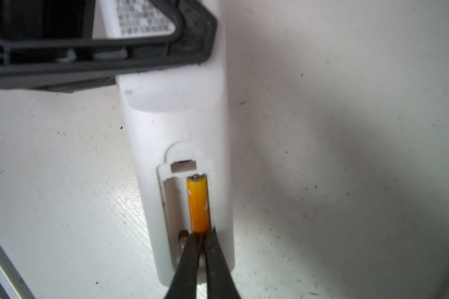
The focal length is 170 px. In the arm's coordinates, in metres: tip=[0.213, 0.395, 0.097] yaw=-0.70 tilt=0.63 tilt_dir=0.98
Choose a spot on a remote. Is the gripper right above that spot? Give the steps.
Remote: pixel (182, 127)
Where the gripper would land: (206, 209)
Offset right in the picture ≈ -0.005 m
Offset up in the picture ≈ 0.053 m
Picture right, in the arm's axes = (cos(yaw), sin(yaw)) = (cos(-0.70), sin(-0.70)) = (0.765, -0.644)
Picture up, in the arm's axes = (-sin(yaw), cos(yaw)) = (0.644, 0.765)
Move = offset right * picture right + offset up * picture up = -0.005 * (0.765, -0.644) + 0.053 * (0.644, 0.765) = (0.030, 0.044) m
New position = tip + move = (0.213, 0.395) + (0.030, 0.044) = (0.243, 0.439) m
Length of the move = sqrt(0.030^2 + 0.044^2) = 0.053 m
Lined up (within 0.02 m)? 0.053 >= 0.02, so no
